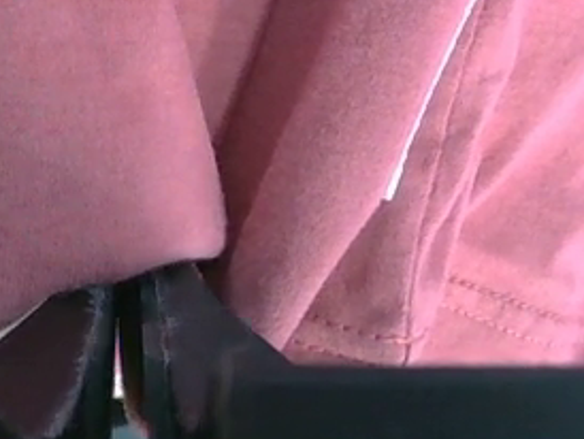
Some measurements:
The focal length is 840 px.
<question>Find the distance between the spot at pixel 337,9 and the camera.</question>
<answer>~14.1 cm</answer>
<question>What is the true 3D distance from the spot at pixel 146,131 to the spot at pixel 337,9?</question>
<answer>~4.1 cm</answer>
<question>The spot at pixel 452,13 vs the spot at pixel 146,131: is the first one nearer the camera? Yes or no?</question>
<answer>No</answer>
<question>Find the distance between the spot at pixel 322,342 and the camera.</question>
<answer>~17.3 cm</answer>
<question>need distance the spot at pixel 322,342 to the spot at pixel 18,380</question>
<answer>~9.8 cm</answer>
